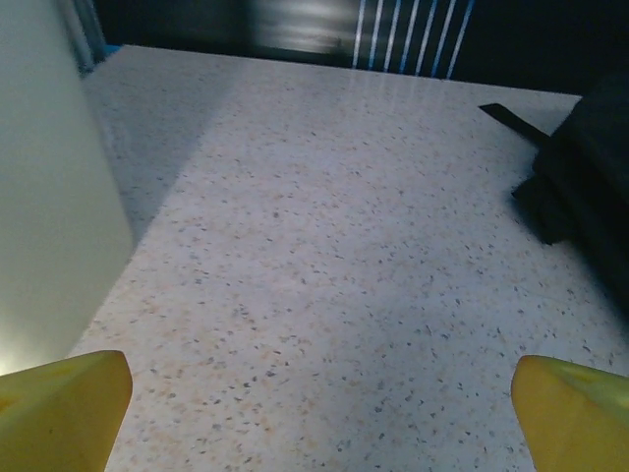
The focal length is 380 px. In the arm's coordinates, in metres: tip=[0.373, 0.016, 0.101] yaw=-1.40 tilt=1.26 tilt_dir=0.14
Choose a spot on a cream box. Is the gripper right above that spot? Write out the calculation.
Cream box: at (49, 197)
Where the gripper would land: below the image
Error right in the image ≈ -0.113 m
Error up in the image ≈ 0.081 m
Image right, in the arm's axes = (cos(yaw), sin(yaw)) = (cos(-1.40), sin(-1.40)) = (0.170, -0.985)
Image up, in the arm's axes = (-sin(yaw), cos(yaw)) = (0.985, 0.170)
Move = error right · image right + error up · image up = -0.113 · (0.170, -0.985) + 0.081 · (0.985, 0.170) = (0.061, 0.125) m
Target = tip + move = (0.373, 0.016) + (0.061, 0.125) = (0.434, 0.141) m
Distance to move = √(0.061² + 0.125²) = 0.139 m
Lined up (within 0.02 m)? 0.139 ≥ 0.02, so no
